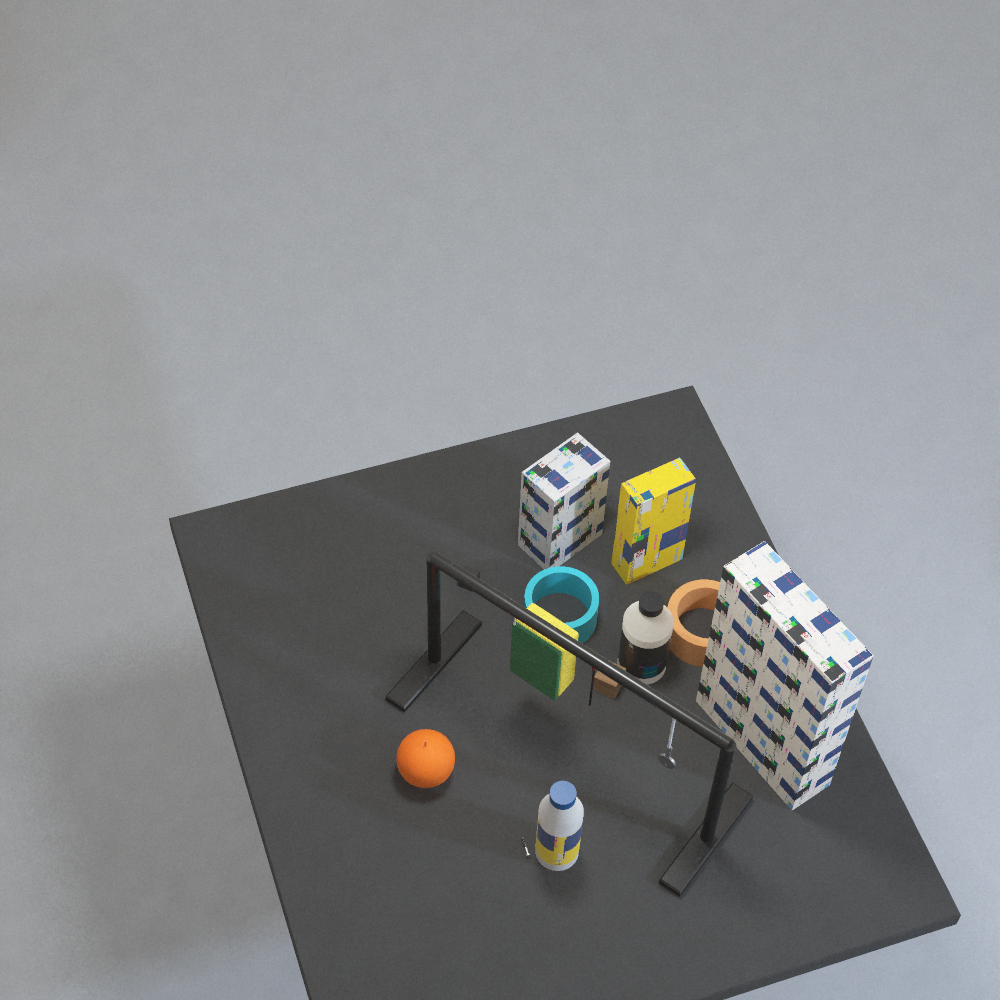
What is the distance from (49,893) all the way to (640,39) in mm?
2233

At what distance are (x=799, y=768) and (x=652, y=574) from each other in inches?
14.86

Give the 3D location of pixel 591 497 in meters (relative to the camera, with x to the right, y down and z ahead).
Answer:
(0.116, -0.003, 2.496)

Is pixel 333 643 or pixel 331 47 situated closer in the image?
pixel 333 643

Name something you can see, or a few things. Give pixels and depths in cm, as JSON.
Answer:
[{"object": "bottle", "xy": [646, 638], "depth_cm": 237.9}, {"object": "box", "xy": [563, 502], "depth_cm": 244.6}]

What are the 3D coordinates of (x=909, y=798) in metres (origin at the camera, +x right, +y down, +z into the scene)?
(0.663, 0.483, 3.177)

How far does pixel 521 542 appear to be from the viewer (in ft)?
8.43

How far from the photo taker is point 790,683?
86.80 inches

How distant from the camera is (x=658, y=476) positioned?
243.1cm

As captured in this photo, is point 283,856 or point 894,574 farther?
point 894,574

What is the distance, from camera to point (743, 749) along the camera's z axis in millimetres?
2398

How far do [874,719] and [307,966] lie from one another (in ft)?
4.39

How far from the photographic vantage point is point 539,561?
2557mm

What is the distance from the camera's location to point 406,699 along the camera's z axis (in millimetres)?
2429

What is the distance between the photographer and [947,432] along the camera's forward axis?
3.62 metres

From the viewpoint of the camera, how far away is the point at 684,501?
8.070ft

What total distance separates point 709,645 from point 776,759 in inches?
6.16

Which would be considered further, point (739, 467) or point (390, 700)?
point (739, 467)
